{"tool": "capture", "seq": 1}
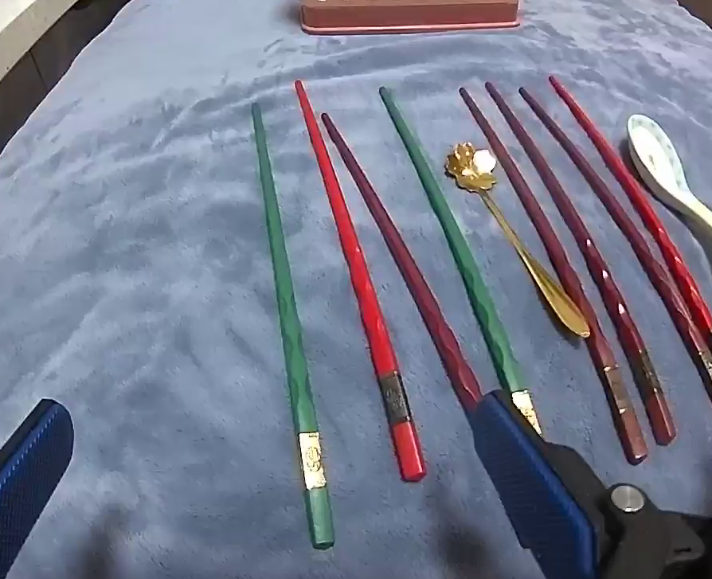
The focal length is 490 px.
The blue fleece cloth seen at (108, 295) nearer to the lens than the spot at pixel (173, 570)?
no
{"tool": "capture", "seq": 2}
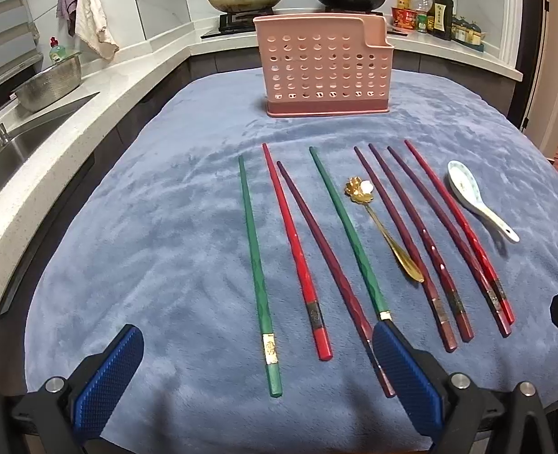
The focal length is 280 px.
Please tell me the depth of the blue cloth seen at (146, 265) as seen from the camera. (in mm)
214
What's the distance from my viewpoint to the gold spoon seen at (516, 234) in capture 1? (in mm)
221
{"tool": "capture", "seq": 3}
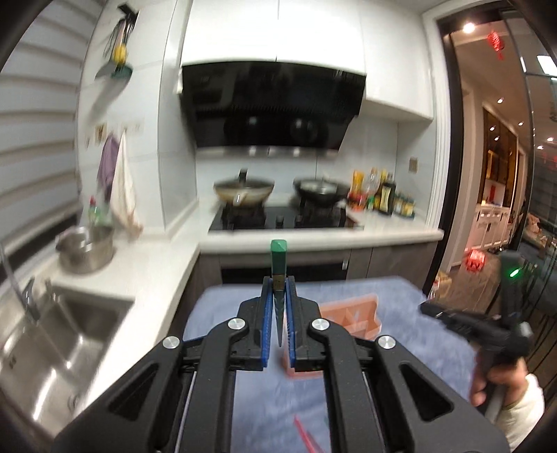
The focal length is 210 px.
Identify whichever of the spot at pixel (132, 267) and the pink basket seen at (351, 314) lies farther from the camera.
spot at pixel (132, 267)
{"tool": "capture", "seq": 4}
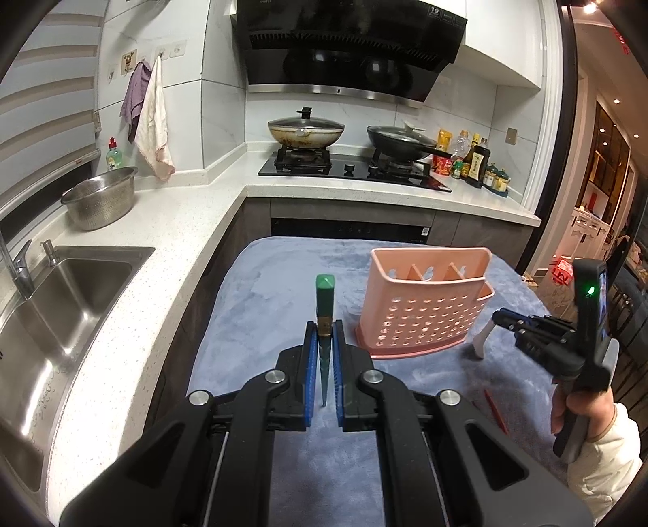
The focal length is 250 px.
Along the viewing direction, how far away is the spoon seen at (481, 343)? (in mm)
301
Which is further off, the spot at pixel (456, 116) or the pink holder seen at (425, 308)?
spot at pixel (456, 116)
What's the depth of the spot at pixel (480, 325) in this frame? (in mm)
373
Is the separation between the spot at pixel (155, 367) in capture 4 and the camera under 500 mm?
yes
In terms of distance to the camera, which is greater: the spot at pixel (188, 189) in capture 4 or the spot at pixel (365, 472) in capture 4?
spot at pixel (188, 189) in capture 4
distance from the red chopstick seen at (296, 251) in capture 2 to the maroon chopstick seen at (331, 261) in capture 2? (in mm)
27
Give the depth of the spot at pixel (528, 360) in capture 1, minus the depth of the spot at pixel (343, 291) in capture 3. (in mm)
-450
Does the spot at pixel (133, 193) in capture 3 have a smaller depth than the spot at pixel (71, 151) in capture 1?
no
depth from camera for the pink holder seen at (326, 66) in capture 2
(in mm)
324
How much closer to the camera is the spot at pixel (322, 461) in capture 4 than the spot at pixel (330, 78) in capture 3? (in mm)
621
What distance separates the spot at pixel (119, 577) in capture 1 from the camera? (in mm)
132
